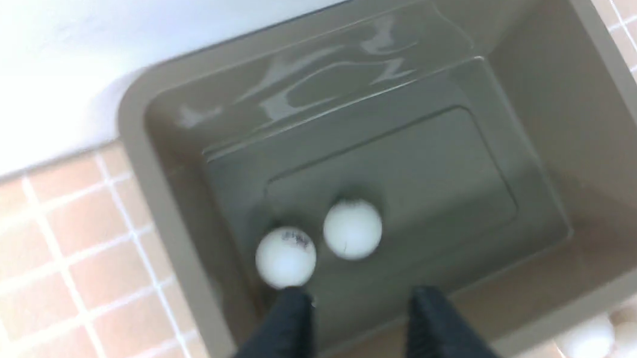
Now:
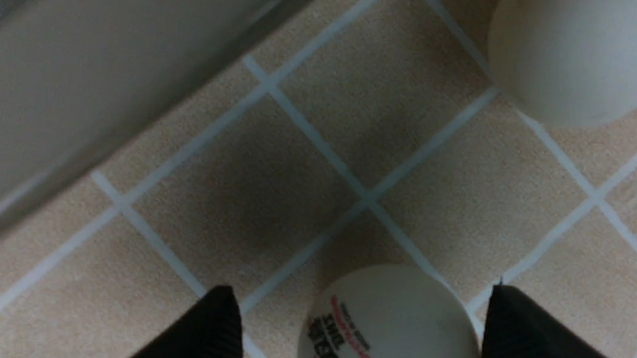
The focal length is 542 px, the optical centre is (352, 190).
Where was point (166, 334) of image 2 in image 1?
on the gripper
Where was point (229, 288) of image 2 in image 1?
on the gripper
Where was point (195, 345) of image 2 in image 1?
on the gripper
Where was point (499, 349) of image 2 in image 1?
on the gripper
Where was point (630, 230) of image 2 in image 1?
out of view
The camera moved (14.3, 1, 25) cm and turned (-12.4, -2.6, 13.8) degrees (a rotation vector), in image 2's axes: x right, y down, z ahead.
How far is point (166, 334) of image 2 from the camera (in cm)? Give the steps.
Same point in image 1: it moves with the camera, so can't triangulate
Depth ≈ 9.2 cm
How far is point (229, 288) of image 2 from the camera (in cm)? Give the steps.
Same point in image 1: it moves with the camera, so can't triangulate
Depth ≈ 11.2 cm
